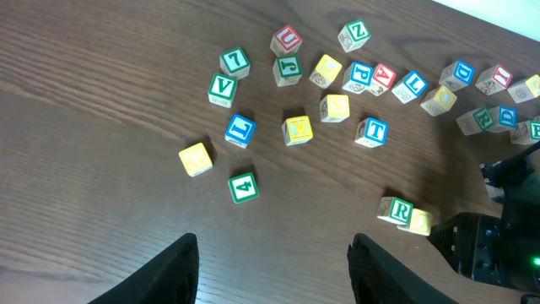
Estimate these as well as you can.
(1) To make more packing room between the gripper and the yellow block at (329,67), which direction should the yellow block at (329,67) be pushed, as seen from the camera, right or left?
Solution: right
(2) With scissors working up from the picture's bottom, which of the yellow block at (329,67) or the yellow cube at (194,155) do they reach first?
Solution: the yellow cube
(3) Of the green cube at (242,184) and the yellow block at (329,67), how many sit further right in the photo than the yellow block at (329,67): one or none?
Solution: none
